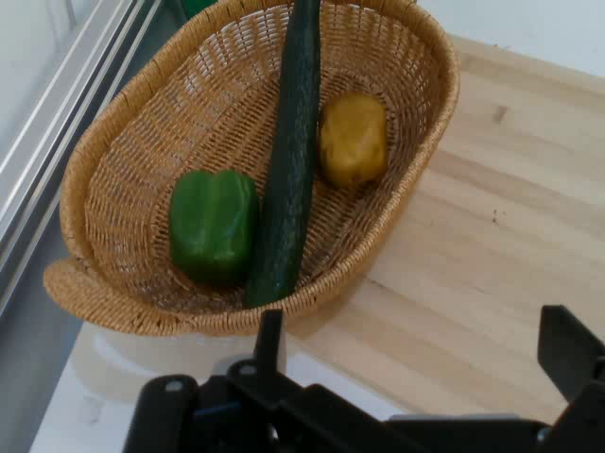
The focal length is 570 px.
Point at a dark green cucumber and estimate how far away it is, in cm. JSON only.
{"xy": [288, 188], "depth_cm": 44.6}
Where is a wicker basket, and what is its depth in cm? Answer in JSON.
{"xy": [198, 109], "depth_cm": 55.4}
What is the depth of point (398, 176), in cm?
47.9
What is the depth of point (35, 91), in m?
0.686
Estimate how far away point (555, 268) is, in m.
0.442
